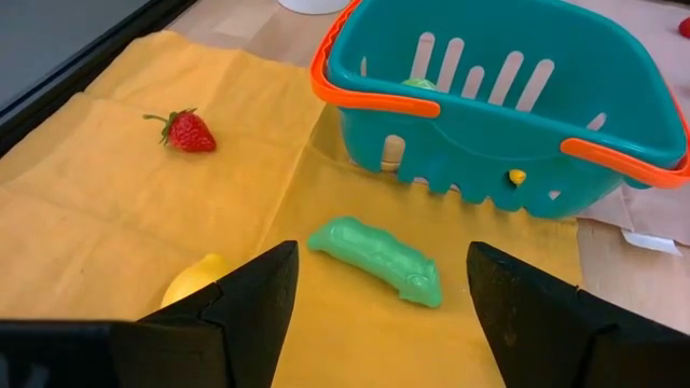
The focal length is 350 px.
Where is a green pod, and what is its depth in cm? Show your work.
Pixel: (375, 259)
Endpoints: (321, 225), (441, 290)
Size in the image = sqrt((441 - 321)^2 + (290 - 225)^2) = 136 px
Physical size: about 8.4 cm
Distance from the camera = focal length * physical size / size in the image = 350 * 8.4 / 136 = 21.6 cm
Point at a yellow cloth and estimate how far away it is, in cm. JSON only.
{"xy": [98, 205], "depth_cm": 24.2}
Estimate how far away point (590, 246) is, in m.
0.252
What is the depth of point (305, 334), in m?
0.200
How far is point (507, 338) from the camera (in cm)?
8.3
